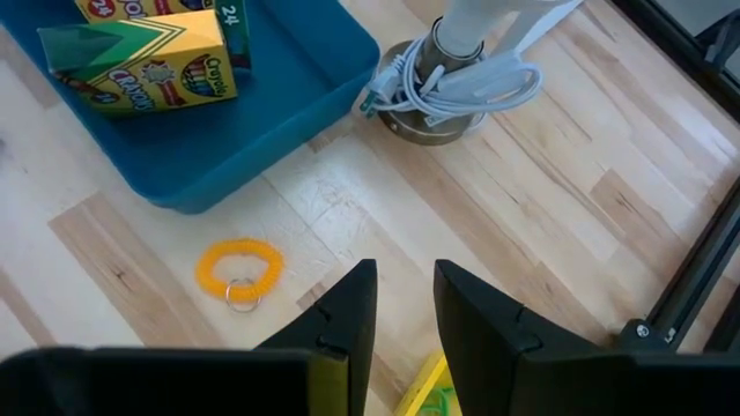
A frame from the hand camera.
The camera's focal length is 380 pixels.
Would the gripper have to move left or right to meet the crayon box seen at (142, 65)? For the crayon box seen at (142, 65), it's left.
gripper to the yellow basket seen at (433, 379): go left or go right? From what I can see, right.
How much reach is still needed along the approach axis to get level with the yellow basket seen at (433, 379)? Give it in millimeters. Still 78 millimeters.
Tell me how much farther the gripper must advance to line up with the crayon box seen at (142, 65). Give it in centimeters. Approx. 15.0 centimeters.
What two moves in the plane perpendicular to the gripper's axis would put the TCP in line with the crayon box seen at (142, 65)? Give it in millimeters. Aligning the claw with the crayon box seen at (142, 65) in gripper coordinates takes 151 millimeters to the left and 58 millimeters up.
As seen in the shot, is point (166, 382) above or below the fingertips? Point (166, 382) appears below the fingertips in the shot.
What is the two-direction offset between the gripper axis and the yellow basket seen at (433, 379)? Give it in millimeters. Move the gripper 26 millimeters to the right and 117 millimeters down.
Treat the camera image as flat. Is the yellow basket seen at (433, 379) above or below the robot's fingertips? In the camera image, the yellow basket seen at (433, 379) is below the robot's fingertips.
